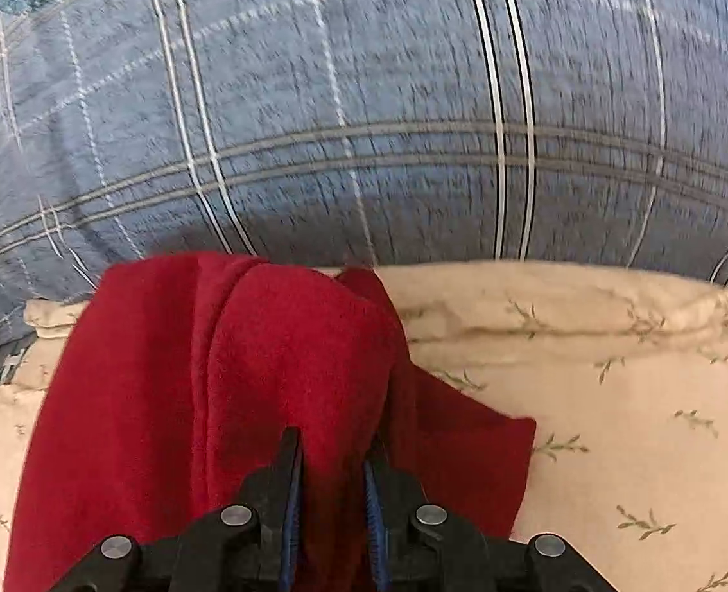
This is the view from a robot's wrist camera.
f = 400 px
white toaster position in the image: no white toaster visible
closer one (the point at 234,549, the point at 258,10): the point at 234,549
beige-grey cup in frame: no
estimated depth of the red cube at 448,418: no red cube visible
